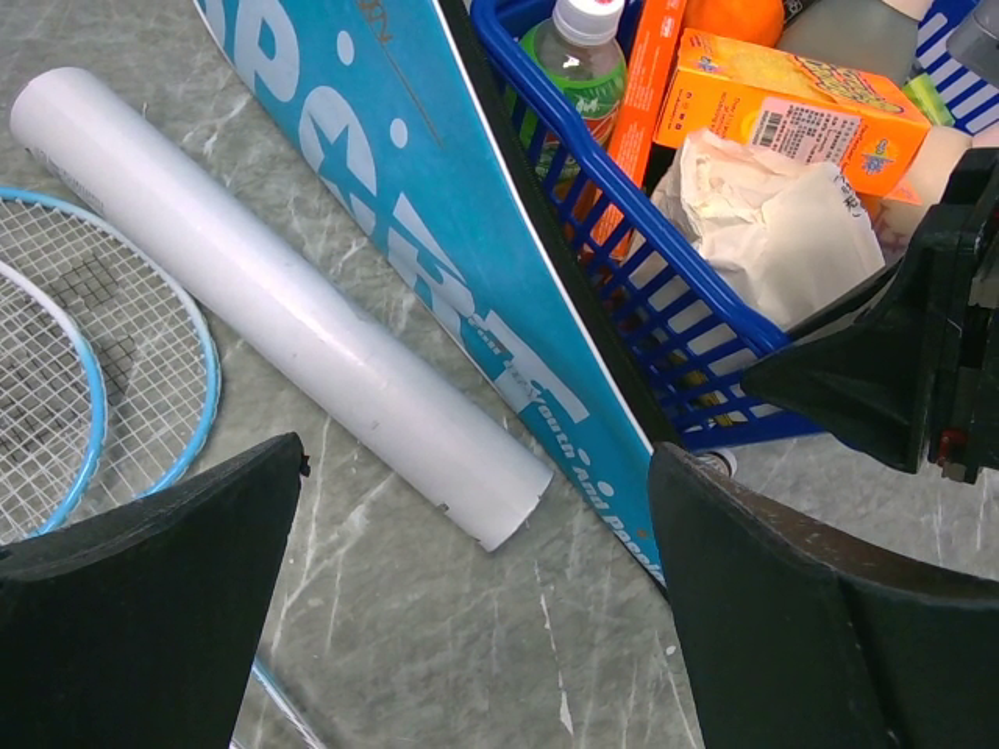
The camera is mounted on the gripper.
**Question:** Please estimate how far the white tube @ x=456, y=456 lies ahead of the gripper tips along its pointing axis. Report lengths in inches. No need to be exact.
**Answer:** Depth-wise, along the approach, the white tube @ x=456, y=456 lies in front of the fingers by 4in.

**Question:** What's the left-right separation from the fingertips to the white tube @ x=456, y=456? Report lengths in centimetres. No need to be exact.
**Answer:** The arm's lateral step to align the jaws with the white tube @ x=456, y=456 is 2cm left.

